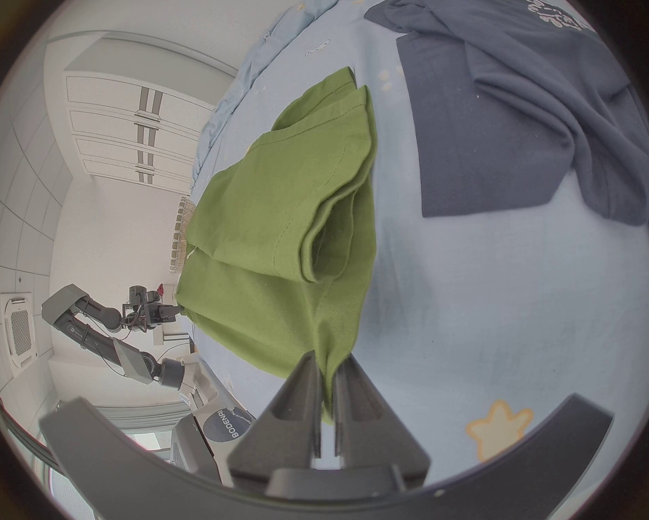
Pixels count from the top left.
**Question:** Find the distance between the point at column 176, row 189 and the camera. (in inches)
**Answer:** It's about 71.6 inches away.

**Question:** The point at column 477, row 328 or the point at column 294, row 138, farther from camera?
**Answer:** The point at column 294, row 138 sits farther back.

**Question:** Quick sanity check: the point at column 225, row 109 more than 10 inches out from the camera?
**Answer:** yes

